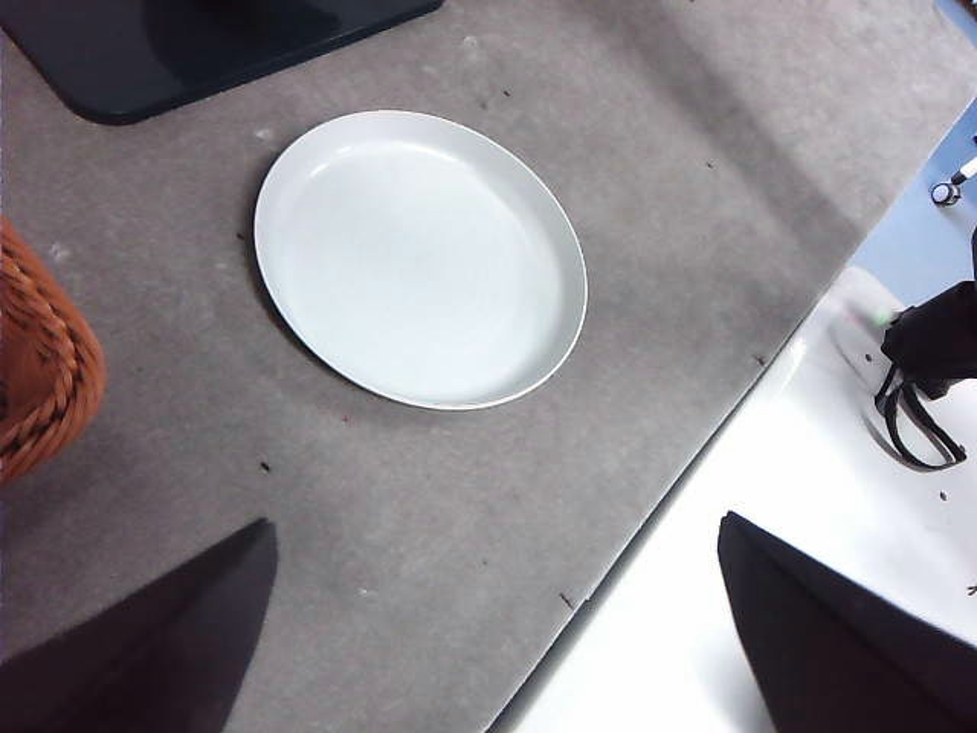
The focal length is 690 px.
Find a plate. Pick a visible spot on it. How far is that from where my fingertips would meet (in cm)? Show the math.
Where the fingertips would meet: pixel (505, 533), depth ~ 12.3 cm
Plate: pixel (422, 260), depth ~ 39.2 cm
Forward = object depth - fingertip depth = 39.2 - 12.3 = 26.9 cm
Right of the fingertips ~ -4.5 cm
Down from the fingertips ~ -9.0 cm
Straight-line distance = sqrt(forward**2 + right**2 + down**2) = sqrt(26.9**2 + (-4.5)**2 + (-9.0)**2) = 28.7 cm
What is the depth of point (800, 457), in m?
0.446
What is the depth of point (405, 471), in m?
0.342
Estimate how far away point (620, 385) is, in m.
0.414
